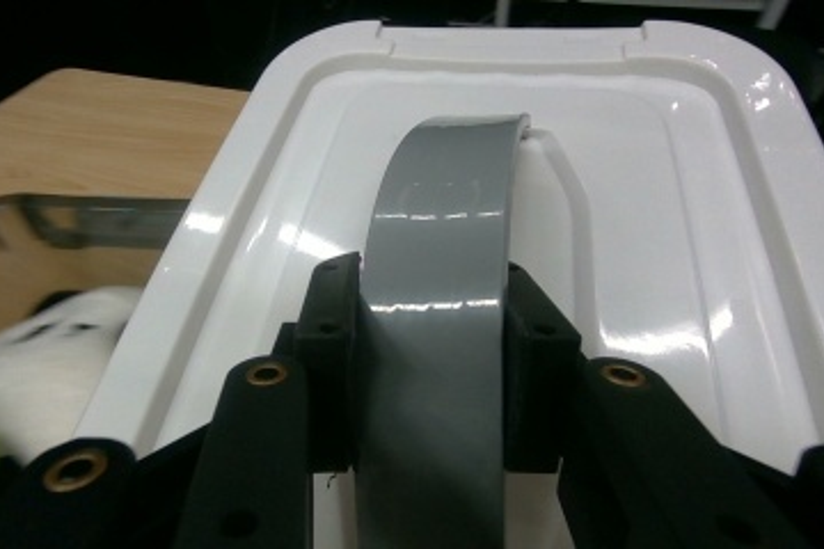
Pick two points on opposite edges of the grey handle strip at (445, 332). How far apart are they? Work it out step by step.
True size ~ 2.4 cm
Endpoints: (364, 329), (501, 335)
Apparent size = sqrt((501 - 364)**2 + (335 - 329)**2) = 137 px
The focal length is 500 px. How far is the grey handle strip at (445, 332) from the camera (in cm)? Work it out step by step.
Distance from the camera = focal length * true size / apparent size = 500 * 2.4 / 137 = 8.8 cm
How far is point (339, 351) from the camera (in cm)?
7.7
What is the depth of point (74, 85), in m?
0.600
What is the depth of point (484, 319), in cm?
8.7
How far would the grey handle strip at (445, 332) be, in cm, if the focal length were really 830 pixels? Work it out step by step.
Distance from the camera = focal length * true size / apparent size = 830 * 2.4 / 137 = 14.5 cm
